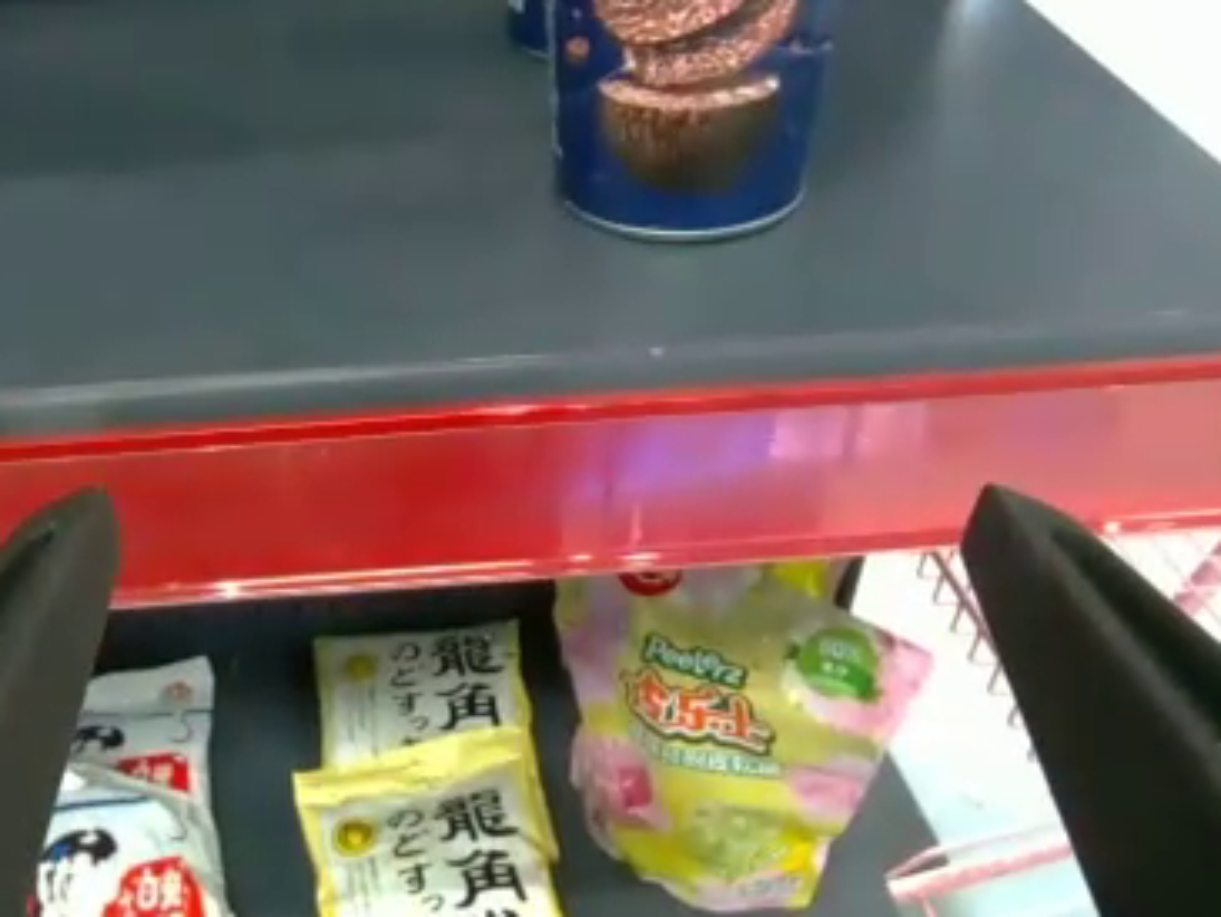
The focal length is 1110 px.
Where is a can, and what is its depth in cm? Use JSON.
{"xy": [690, 38], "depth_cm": 17.1}
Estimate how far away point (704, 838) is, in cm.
35.3
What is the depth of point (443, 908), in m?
0.360
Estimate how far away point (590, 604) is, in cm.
35.5
